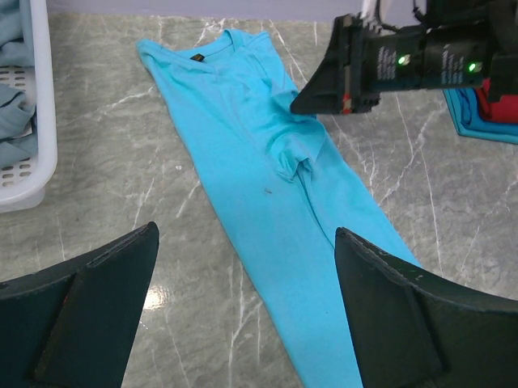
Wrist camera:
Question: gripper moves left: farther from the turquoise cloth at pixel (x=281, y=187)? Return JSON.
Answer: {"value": true}

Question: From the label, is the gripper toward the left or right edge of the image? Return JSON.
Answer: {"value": "left"}

